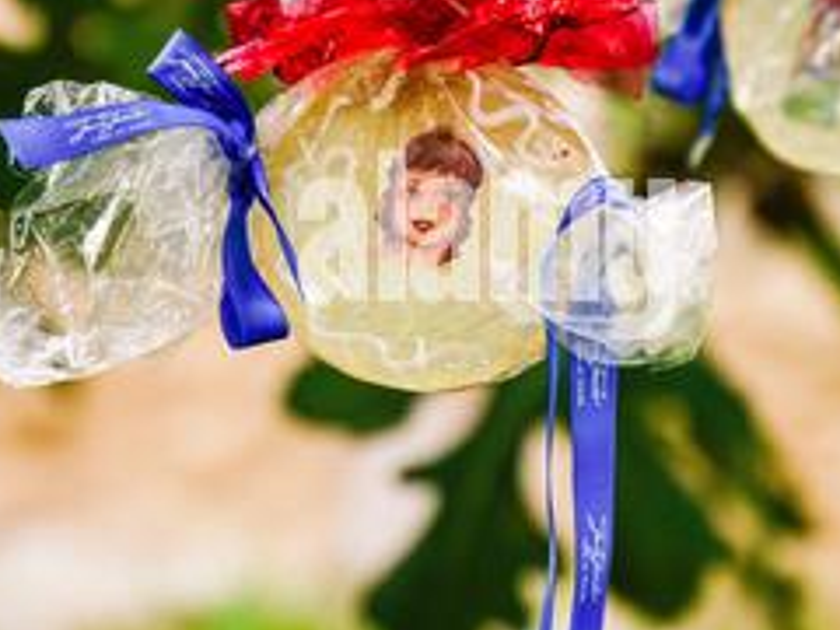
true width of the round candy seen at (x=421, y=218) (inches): 3.0
